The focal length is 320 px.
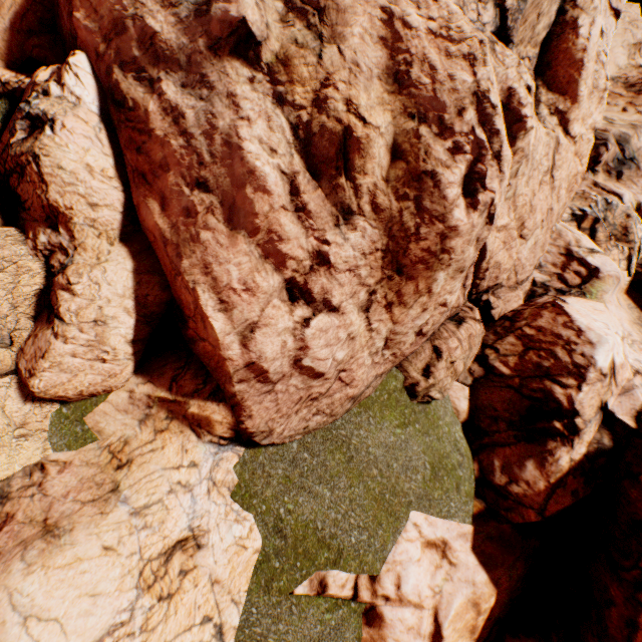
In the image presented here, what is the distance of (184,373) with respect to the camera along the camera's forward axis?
18.9 ft

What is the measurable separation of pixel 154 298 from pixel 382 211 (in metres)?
4.10

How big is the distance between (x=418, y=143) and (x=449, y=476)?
6.65 metres

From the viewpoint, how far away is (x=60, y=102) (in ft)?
16.1

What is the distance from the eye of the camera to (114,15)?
193 inches

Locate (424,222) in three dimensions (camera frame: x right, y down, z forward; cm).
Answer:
(160, -152, 495)

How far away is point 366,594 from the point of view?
602cm

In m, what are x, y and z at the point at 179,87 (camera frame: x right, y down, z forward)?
(-2.16, -3.55, 4.88)

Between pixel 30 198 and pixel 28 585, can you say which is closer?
pixel 28 585

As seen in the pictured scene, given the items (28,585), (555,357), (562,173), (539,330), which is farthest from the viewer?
(562,173)

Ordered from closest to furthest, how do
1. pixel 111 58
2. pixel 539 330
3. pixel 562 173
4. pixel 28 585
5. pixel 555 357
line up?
pixel 28 585, pixel 111 58, pixel 555 357, pixel 539 330, pixel 562 173

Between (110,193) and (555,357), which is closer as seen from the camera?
(110,193)

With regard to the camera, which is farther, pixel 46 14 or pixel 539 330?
pixel 539 330

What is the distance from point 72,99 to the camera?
5.00m

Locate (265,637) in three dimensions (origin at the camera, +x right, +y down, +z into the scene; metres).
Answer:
(-0.99, 5.61, 5.69)

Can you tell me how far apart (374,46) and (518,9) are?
3754 millimetres

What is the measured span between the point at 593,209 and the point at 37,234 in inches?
622

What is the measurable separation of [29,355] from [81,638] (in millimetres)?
3897

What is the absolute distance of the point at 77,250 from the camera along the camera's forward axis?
527 cm

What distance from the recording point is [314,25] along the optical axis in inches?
194

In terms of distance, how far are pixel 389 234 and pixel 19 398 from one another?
6.48 metres

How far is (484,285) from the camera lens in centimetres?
823

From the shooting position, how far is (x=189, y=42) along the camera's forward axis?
477 cm
